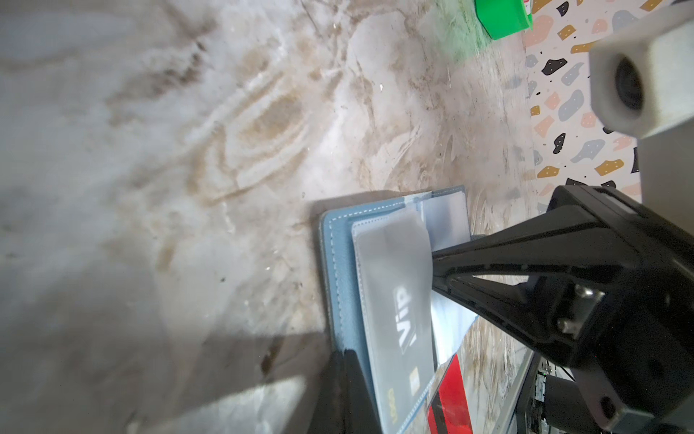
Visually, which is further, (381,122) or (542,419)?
(542,419)

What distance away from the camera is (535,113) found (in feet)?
1.970

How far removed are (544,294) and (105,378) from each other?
0.169m

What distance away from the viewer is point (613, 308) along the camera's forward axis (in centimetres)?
10.0

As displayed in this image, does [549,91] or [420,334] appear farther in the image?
[549,91]

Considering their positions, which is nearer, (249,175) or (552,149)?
(249,175)

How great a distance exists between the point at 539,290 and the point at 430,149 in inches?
3.98

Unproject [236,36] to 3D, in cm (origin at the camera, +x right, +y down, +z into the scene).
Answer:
(-3.3, -5.5, 7.6)

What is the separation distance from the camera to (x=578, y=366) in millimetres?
116

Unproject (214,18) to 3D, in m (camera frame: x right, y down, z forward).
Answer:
(-0.038, -0.057, 0.072)

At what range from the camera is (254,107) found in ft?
0.260

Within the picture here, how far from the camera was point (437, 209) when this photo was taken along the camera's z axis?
16.1 centimetres

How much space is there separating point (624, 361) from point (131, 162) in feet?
0.623

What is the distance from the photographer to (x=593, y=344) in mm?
110

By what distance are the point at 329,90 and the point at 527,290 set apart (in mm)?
144

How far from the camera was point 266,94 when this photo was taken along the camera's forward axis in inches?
3.25

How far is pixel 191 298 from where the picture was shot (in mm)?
64

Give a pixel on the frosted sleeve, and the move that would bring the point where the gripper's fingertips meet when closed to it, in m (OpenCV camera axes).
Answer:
[390, 256], offset (0.022, -0.037, 0.018)
